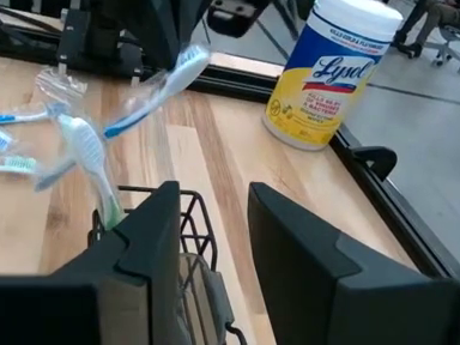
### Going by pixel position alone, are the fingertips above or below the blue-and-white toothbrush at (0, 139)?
Below.

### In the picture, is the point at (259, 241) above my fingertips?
No.

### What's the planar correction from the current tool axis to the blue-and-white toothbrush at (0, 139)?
Left: 20.1 centimeters, then down: 9.9 centimeters.

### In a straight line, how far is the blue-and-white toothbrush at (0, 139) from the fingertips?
36.7 centimeters.

